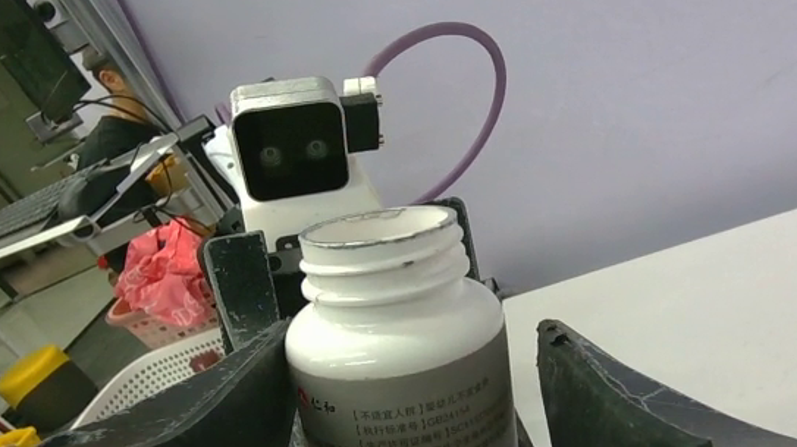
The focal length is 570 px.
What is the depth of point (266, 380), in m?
0.12
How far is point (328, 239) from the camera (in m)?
0.12
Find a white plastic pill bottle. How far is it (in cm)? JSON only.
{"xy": [395, 345], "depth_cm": 11.2}
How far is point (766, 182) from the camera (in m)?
0.72
